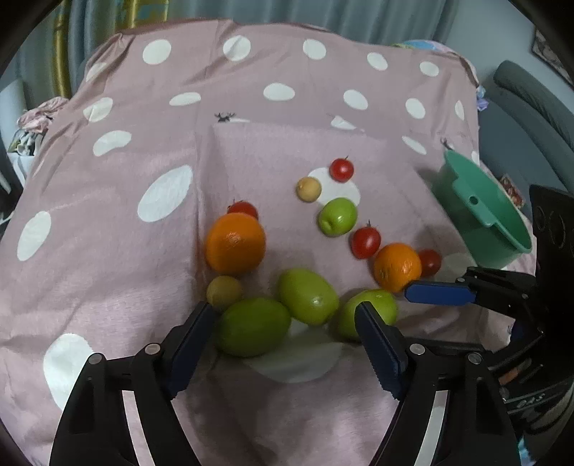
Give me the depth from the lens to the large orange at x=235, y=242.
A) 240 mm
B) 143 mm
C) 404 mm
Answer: B
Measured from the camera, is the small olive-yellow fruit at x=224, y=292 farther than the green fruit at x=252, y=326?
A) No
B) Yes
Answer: B
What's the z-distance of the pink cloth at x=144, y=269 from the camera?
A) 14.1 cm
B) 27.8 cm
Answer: A
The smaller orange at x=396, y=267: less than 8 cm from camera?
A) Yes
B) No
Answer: B
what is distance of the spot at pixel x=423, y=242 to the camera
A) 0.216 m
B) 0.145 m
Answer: A
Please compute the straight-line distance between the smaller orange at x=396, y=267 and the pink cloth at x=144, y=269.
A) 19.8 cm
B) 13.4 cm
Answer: A
